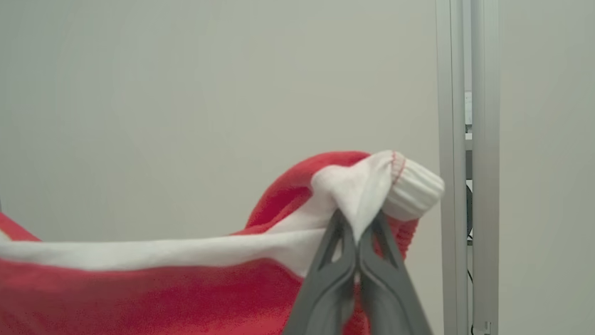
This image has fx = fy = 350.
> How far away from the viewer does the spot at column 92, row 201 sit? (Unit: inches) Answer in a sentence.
The spot at column 92, row 201 has a depth from the camera of 28.2 in.
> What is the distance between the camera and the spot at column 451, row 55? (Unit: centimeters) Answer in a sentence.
The spot at column 451, row 55 appears at a camera distance of 42.7 cm.
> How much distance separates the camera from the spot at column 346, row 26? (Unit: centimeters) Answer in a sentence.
Along the camera's viewing axis, the spot at column 346, row 26 is 48.6 cm out.
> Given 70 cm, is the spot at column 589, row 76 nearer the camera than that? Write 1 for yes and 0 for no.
1
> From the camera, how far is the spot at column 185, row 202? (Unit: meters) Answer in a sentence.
The depth of the spot at column 185, row 202 is 0.630 m.
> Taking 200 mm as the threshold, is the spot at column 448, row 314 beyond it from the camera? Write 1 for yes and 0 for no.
1
